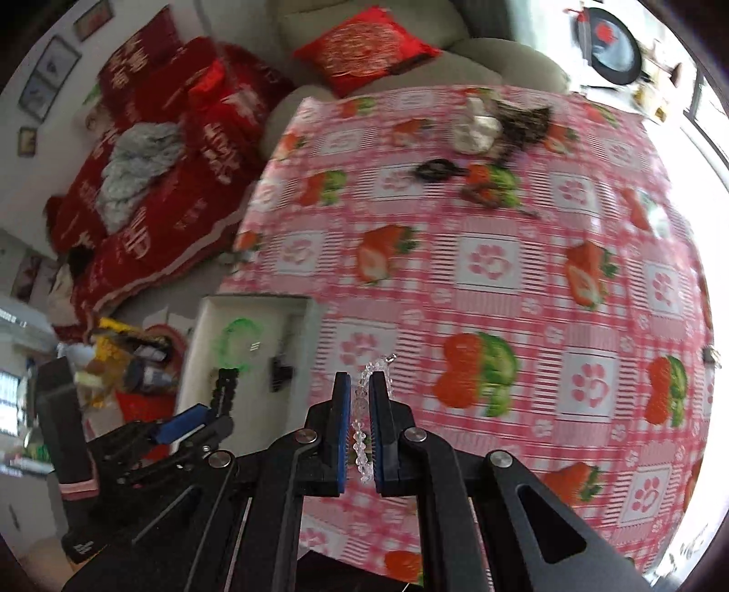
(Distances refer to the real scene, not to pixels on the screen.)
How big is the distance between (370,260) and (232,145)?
0.835 meters

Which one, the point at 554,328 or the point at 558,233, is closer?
the point at 554,328

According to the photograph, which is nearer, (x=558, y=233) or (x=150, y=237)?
(x=558, y=233)

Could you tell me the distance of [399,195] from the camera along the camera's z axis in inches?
14.09

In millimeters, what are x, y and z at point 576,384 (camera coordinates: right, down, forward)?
(217, 73, 207)

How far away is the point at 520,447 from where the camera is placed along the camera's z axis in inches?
8.36

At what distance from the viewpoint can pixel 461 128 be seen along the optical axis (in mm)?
326

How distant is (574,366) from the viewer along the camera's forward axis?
0.214 meters

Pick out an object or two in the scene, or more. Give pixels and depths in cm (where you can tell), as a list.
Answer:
- tray (200, 337): 38.6 cm
- clear crystal bracelet (364, 405)

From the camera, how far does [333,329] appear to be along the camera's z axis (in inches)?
12.89

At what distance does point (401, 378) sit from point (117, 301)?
206.8 centimetres

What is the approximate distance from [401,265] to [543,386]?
0.207 meters

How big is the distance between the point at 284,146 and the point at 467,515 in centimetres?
60.3

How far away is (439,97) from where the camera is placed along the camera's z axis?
1.338 feet

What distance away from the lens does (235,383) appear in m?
0.229

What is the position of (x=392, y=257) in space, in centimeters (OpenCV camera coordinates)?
(4.2, -6.4, 33.0)

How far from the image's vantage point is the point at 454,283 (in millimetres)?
292
